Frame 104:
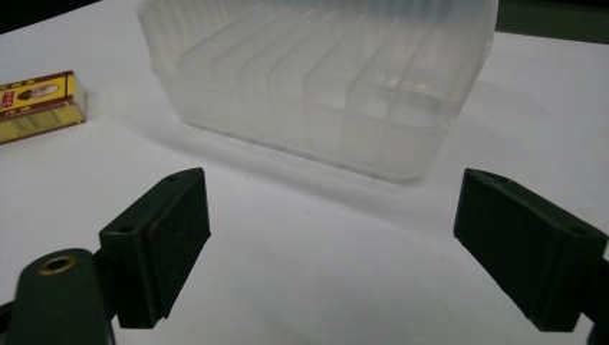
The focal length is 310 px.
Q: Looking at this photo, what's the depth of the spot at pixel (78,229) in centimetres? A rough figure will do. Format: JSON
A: {"result_cm": 20}
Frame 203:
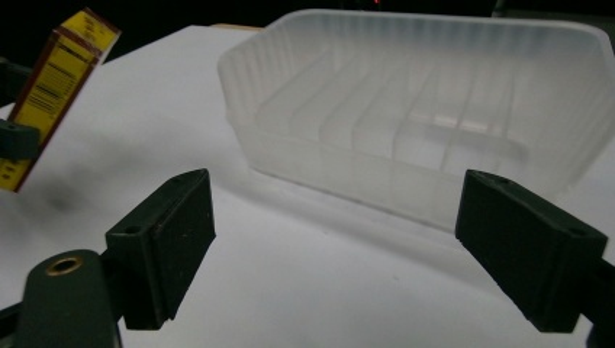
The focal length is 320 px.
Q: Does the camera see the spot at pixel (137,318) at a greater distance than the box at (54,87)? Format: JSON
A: {"result": false}
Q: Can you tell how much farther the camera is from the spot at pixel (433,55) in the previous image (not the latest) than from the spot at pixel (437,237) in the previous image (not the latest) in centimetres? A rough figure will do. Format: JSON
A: {"result_cm": 9}
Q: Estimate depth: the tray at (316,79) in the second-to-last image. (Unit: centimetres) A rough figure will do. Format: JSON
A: {"result_cm": 21}
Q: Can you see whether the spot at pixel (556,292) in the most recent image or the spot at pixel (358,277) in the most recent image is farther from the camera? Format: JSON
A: {"result": "spot at pixel (358,277) in the most recent image"}
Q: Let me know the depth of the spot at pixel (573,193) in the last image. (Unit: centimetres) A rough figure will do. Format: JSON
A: {"result_cm": 22}
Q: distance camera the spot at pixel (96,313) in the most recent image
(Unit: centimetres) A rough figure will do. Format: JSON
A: {"result_cm": 5}
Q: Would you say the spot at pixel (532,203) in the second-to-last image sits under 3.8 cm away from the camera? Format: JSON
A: {"result": false}
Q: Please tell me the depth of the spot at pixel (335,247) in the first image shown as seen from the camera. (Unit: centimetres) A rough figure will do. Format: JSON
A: {"result_cm": 18}
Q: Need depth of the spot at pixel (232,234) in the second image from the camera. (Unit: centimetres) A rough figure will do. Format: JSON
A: {"result_cm": 22}
